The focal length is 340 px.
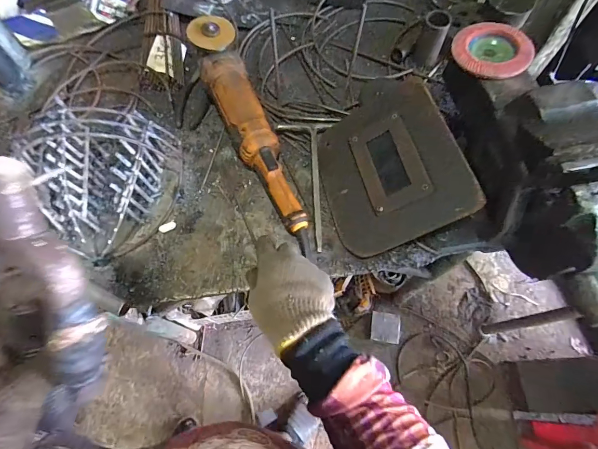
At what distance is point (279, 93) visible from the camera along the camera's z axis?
0.602m

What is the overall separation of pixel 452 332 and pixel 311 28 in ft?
3.645

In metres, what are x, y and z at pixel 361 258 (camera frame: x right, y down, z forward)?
(0.085, 0.047, 0.468)

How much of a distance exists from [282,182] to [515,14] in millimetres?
479

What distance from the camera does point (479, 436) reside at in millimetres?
1129

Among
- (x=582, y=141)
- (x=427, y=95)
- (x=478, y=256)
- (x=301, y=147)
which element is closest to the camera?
(x=582, y=141)

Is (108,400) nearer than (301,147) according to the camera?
No

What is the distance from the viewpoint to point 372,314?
3.955 ft

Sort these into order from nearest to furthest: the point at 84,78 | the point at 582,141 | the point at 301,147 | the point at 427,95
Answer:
1. the point at 582,141
2. the point at 427,95
3. the point at 301,147
4. the point at 84,78

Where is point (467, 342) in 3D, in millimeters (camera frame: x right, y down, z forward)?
(601, 421, 1227)

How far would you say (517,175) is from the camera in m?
0.361

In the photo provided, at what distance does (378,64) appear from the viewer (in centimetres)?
62.2

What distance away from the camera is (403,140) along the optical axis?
461mm

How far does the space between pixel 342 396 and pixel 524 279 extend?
1.273 meters

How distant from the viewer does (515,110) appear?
36.9cm

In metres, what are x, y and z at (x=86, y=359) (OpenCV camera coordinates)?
(-0.148, 0.095, 0.237)

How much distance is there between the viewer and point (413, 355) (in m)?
1.220

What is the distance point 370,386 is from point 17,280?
308mm

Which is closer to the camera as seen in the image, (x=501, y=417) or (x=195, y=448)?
(x=195, y=448)

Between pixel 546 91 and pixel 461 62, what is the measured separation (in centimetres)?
11.8

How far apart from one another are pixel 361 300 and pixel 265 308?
2.952 feet

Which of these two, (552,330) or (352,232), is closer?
(352,232)

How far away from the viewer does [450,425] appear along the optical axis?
1.151 m
